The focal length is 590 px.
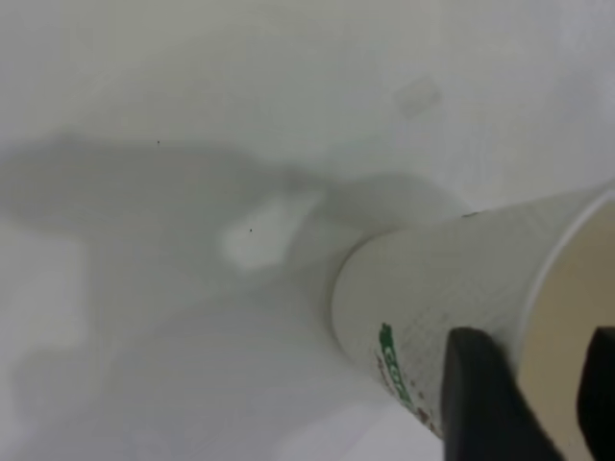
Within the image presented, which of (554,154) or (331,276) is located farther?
(554,154)

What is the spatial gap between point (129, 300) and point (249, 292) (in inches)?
1.81

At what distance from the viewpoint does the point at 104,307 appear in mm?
224

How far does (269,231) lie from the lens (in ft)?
0.782

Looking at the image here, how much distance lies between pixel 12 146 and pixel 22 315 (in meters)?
0.061

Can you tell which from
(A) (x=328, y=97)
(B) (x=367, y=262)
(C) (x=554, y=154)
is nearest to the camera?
(B) (x=367, y=262)

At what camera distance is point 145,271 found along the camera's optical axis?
0.227 meters

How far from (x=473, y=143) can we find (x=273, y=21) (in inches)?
3.95

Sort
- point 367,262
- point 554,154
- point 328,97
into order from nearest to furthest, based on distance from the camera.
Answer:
point 367,262
point 328,97
point 554,154

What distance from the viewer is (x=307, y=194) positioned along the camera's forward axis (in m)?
0.241

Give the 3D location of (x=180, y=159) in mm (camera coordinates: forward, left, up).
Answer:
(229, 52, 30)

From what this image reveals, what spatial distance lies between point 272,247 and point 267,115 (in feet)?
0.174

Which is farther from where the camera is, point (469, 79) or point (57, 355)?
point (469, 79)

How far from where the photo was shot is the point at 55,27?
21.5cm

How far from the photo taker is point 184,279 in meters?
0.231

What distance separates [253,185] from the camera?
0.236m

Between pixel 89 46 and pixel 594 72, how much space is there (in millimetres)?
219

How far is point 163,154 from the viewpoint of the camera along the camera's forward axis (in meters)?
0.227

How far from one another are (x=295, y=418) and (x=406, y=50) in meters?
0.161

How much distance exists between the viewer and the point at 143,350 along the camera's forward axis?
0.748ft

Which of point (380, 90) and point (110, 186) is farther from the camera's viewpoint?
point (380, 90)

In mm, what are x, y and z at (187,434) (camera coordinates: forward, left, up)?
(233, 50, -78)

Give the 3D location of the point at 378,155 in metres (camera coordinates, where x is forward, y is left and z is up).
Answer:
(0.249, -0.027, 0.035)
